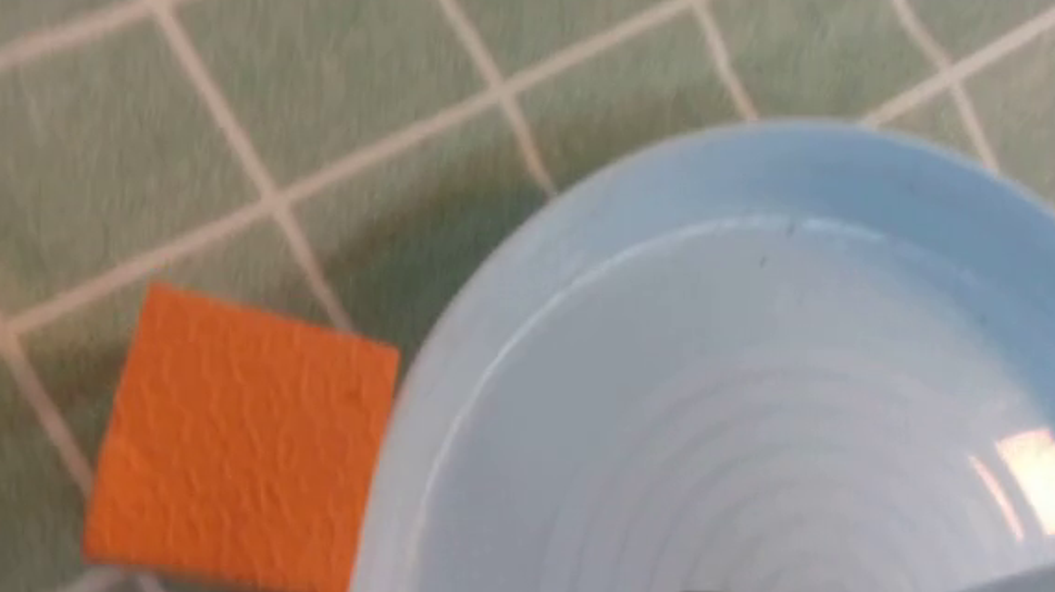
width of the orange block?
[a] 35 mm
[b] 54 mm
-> a
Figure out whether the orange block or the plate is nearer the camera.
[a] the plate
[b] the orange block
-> b
